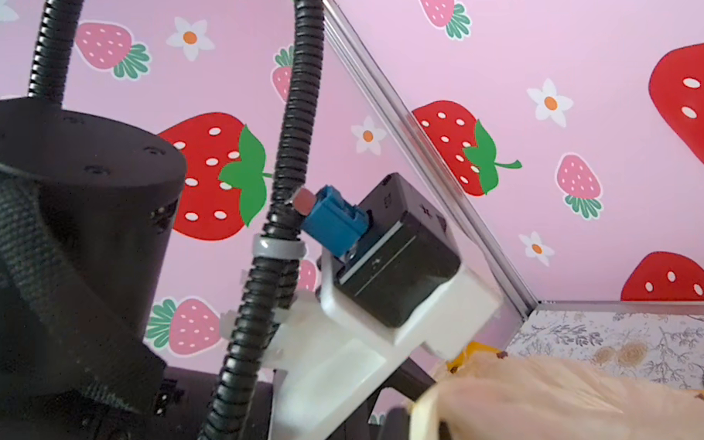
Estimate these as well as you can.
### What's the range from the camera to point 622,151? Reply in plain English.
58.1 cm or so.

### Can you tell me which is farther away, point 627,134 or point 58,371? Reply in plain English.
I'd go with point 627,134.

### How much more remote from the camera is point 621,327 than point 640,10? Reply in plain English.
Roughly 20.1 cm farther from the camera.

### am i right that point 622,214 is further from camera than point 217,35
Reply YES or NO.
NO

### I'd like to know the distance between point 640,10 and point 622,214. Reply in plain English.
About 26.5 cm, straight-line.

